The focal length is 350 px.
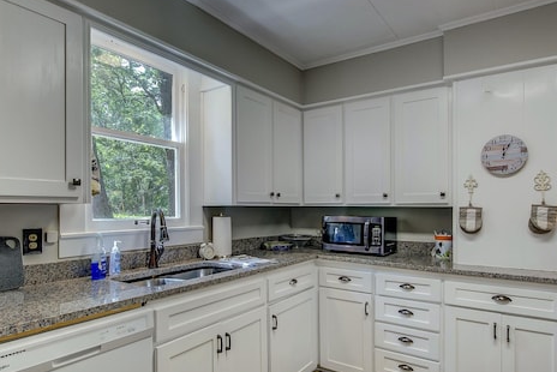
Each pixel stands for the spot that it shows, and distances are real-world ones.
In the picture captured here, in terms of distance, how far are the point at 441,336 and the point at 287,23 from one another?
96.2 inches

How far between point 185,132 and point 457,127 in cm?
198

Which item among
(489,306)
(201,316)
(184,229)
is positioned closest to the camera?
(201,316)

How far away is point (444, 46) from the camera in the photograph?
105 inches

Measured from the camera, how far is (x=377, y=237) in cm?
278

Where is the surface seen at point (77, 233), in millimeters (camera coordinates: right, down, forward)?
(-1094, 262, 1915)

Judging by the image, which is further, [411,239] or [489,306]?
[411,239]

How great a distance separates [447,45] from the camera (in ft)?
8.72

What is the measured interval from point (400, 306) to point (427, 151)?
120 centimetres

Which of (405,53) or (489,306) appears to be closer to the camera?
(489,306)

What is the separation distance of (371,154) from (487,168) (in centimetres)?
89

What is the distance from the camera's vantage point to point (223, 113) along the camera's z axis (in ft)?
8.75

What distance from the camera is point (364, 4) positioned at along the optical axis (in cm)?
242

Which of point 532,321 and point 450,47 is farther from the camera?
point 450,47

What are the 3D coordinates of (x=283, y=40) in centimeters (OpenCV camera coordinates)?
(5, -117, 293)

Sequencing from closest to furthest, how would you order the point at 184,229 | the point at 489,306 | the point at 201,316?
the point at 201,316 → the point at 489,306 → the point at 184,229

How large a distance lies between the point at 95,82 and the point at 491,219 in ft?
8.84

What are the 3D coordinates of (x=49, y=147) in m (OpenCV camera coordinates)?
(-1.01, -0.17, 1.57)

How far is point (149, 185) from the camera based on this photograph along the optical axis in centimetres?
244

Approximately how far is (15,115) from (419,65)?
8.83ft

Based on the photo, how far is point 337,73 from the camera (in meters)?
3.27

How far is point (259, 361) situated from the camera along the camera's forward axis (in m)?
2.16

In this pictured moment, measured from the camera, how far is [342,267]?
2.71 m
